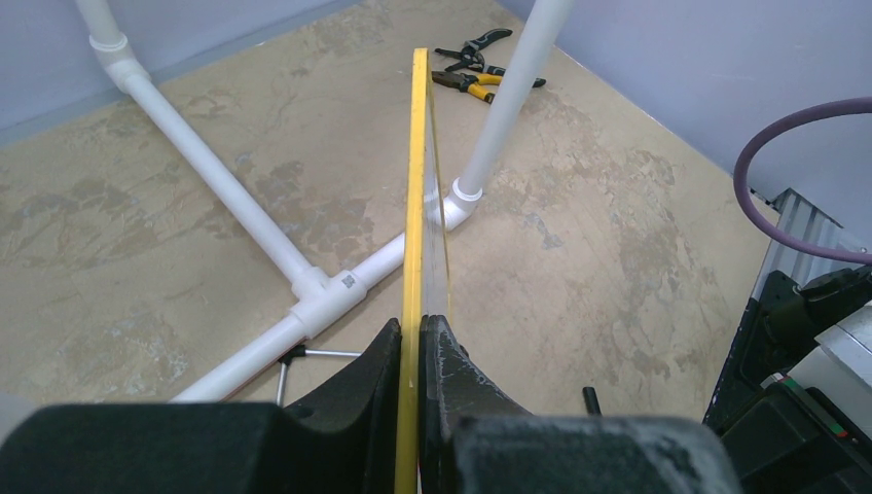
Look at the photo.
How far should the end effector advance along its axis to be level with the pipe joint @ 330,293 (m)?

0.16 m.

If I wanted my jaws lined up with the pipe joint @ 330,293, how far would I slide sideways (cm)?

Left by 9 cm.

